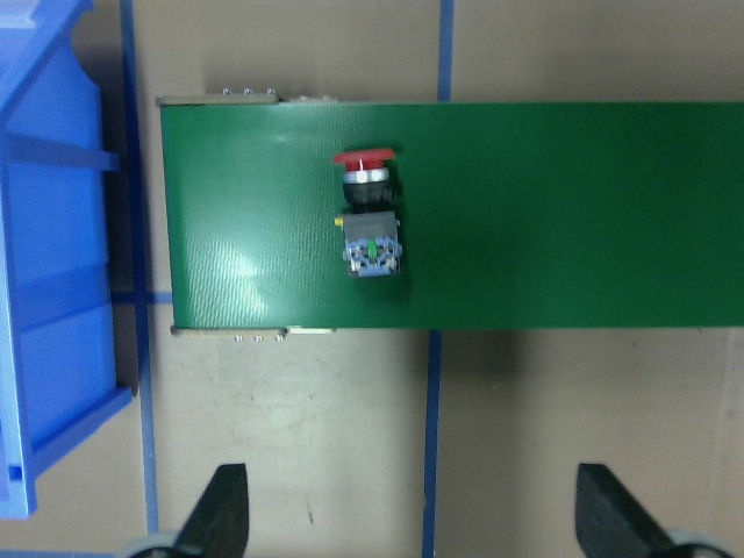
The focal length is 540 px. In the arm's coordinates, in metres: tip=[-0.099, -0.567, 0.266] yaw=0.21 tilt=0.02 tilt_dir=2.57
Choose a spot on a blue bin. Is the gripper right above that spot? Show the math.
Blue bin: pixel (61, 392)
Going straight down, the gripper lands at: (398, 318)
Gap right in the picture ≈ -0.232 m
Gap up in the picture ≈ -0.032 m
Picture right, in the arm's axes = (cos(yaw), sin(yaw)) = (cos(0.21), sin(0.21)) = (0.978, 0.208)
Picture up, in the arm's axes = (-sin(yaw), cos(yaw)) = (-0.208, 0.978)
Move = gap right × picture right + gap up × picture up = -0.232 × (0.978, 0.208) + (-0.032) × (-0.208, 0.978) = (-0.220, -0.080) m
Target = tip + move = (-0.099, -0.567) + (-0.220, -0.080) = (-0.319, -0.647) m
Length of the move = √((-0.220)² + (-0.080)²) = 0.234 m
Lined up (within 0.02 m)? 0.234 ≥ 0.02, so no
